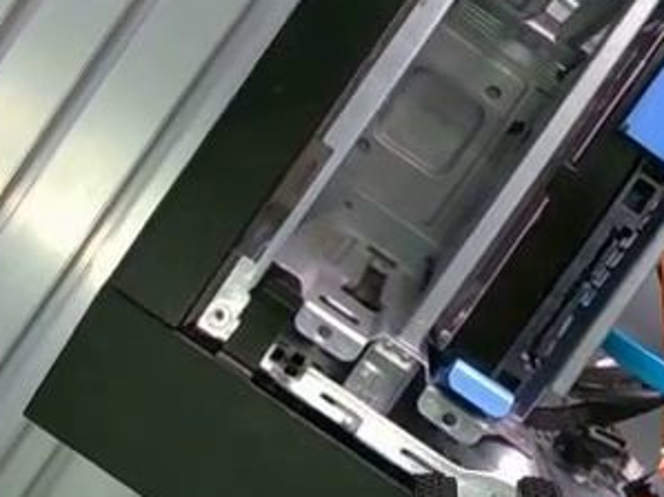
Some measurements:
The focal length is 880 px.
The drive cage at (429,145): how much farther than the spot at (567,132) in inches? Round it.
6 inches
The spot at (618,351): how much farther than the spot at (149,280) in inches? Round it.
2 inches
The spot at (27,163): how much farther than the spot at (645,25) in inches? Round it.
7 inches
The spot at (98,491): how much farther than the spot at (458,447) in inches? Round it.
7 inches
I'm wondering how far the drive cage at (429,145) is from the spot at (567,132). Answer in inches. Round it.
6 inches
